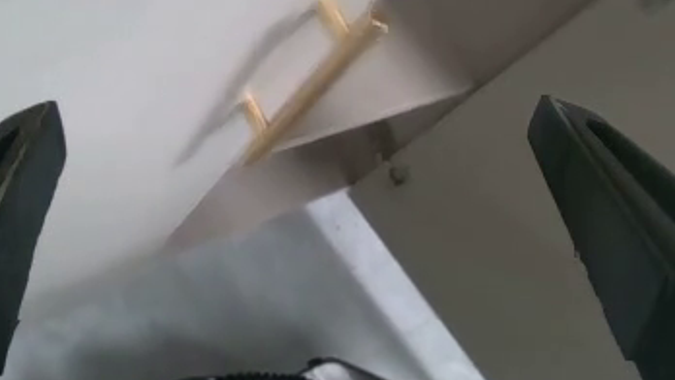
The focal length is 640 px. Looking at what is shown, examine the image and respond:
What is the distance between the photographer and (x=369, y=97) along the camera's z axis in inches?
26.84

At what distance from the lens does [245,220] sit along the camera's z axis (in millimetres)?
910

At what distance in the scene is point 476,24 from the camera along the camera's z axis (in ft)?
2.49

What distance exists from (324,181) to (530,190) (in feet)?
1.06

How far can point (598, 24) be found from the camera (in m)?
0.65

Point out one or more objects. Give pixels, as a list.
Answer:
- brass handle [313, 94]

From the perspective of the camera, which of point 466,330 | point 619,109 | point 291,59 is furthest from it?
point 466,330

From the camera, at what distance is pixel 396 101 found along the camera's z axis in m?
0.70

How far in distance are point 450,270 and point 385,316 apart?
0.20 meters

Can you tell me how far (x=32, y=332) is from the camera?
756 mm

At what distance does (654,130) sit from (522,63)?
0.15 m

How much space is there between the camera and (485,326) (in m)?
0.93

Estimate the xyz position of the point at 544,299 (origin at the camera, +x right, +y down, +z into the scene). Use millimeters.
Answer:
(254, 135, 839)

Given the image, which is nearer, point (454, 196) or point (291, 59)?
point (291, 59)

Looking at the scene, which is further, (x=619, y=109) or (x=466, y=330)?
(x=466, y=330)

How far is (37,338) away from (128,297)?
0.13 meters

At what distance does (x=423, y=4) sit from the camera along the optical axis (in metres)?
0.78

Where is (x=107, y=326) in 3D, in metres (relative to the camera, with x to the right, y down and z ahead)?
(-0.300, 0.179, 0.806)
